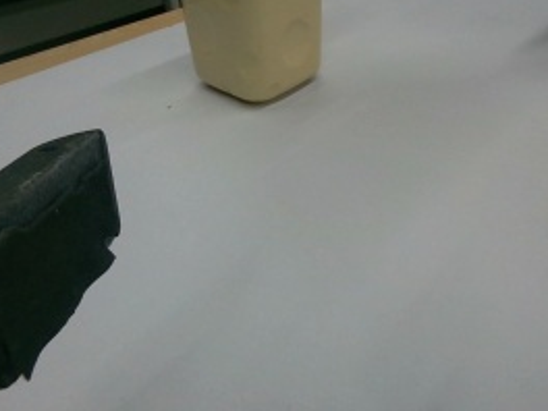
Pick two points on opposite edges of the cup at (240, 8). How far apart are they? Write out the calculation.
True size ≈ 9.7 cm
Edge pixels: (183, 8), (320, 8)
Size in the image = 320 - 183 = 137 px
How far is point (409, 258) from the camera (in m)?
0.218
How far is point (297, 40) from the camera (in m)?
0.322
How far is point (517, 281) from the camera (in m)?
0.205
